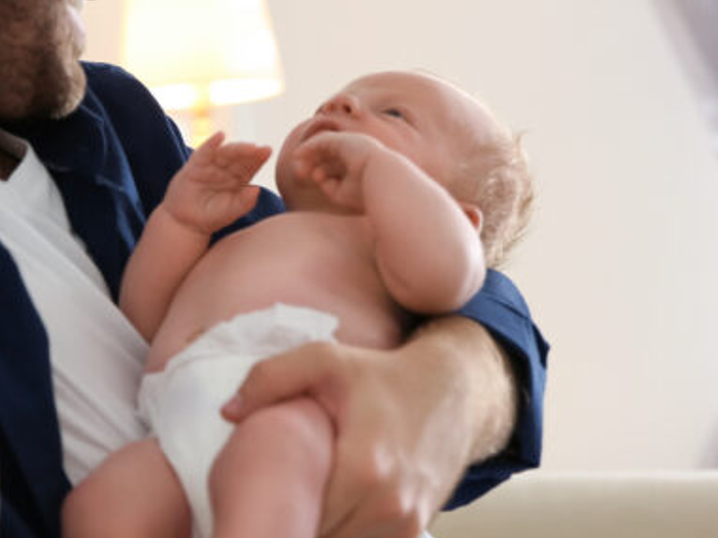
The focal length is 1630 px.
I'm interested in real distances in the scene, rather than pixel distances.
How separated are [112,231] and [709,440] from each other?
295 cm

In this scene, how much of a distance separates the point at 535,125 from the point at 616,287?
46 centimetres

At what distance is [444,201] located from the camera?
53.2 inches

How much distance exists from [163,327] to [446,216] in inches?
9.9

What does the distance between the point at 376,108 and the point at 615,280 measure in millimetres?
2674

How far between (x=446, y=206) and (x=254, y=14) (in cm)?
214

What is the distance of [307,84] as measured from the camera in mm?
4350

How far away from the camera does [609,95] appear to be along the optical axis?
166 inches

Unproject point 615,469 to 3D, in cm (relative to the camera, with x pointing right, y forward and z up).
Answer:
(66, 429, -52)

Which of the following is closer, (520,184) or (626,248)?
(520,184)

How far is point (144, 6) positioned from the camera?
3.37 m

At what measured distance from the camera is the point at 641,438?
420 cm

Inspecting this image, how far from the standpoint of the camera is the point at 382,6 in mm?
4304

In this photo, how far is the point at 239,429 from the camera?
3.75ft

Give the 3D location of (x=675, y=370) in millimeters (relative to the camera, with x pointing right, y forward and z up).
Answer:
(794, 4187, -256)

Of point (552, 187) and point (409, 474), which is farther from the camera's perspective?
point (552, 187)

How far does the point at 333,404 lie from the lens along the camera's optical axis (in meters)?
1.17

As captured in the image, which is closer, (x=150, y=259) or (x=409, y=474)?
(x=409, y=474)

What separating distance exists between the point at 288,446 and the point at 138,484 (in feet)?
0.42

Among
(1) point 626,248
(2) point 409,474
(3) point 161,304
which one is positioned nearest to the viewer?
(2) point 409,474

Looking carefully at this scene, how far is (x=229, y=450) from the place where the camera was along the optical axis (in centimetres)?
113

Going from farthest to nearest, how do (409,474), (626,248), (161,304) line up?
1. (626,248)
2. (161,304)
3. (409,474)

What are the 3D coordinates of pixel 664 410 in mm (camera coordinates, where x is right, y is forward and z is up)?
(767, 4195, -357)
